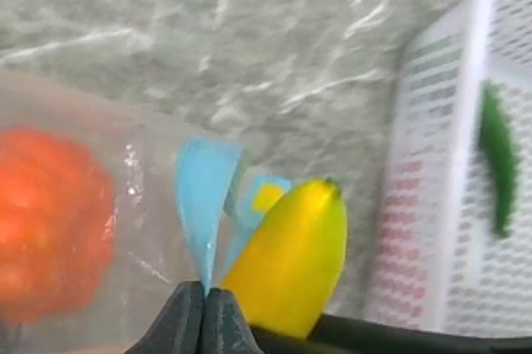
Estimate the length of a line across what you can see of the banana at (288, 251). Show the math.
True span ≈ 3.3 cm
Endpoints: (255, 229), (337, 283)
Apparent span = sqrt((337 - 255)^2 + (283 - 229)^2) = 98 px
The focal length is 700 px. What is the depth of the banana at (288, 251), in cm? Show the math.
Depth = focal length * true span / apparent span = 700 * 3.3 / 98 = 23.6 cm
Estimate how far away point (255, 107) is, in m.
0.421
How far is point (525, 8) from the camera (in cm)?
42.5
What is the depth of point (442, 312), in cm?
36.3
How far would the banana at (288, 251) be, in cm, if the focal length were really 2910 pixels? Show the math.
Depth = focal length * true span / apparent span = 2910 * 3.3 / 98 = 98.0 cm
